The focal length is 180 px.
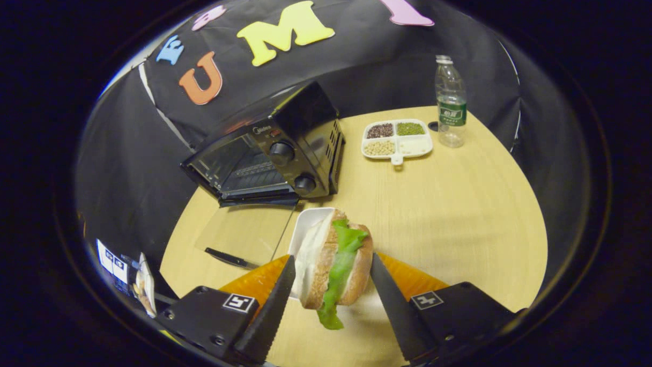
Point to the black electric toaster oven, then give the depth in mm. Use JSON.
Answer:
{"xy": [272, 154], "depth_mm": 230}

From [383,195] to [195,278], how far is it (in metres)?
0.543

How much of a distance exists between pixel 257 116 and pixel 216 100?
69.9cm

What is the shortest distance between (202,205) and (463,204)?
80.7 cm

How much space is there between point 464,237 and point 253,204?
0.449 metres

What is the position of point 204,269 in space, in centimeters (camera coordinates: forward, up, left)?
(31.7, -25.4, 32.5)

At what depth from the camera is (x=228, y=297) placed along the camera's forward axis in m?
0.060

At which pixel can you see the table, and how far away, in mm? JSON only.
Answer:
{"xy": [462, 207], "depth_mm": 203}

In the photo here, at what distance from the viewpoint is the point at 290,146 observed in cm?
23.3

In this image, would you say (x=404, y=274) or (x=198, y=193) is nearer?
(x=404, y=274)

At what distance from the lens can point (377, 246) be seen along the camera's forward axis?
8.92 inches

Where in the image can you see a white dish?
(310, 224)

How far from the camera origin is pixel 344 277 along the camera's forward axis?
0.113 m

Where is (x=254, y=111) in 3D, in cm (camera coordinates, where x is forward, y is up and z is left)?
(26.5, 14.7, 12.7)

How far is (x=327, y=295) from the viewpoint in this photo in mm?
105

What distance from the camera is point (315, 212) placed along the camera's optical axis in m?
0.268

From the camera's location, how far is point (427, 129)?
37.3cm

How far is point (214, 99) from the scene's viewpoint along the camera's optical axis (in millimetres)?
627

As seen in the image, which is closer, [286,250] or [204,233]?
[286,250]

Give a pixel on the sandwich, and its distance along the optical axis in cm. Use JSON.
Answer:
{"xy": [334, 266], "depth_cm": 11.7}

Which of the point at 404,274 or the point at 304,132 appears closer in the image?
the point at 404,274
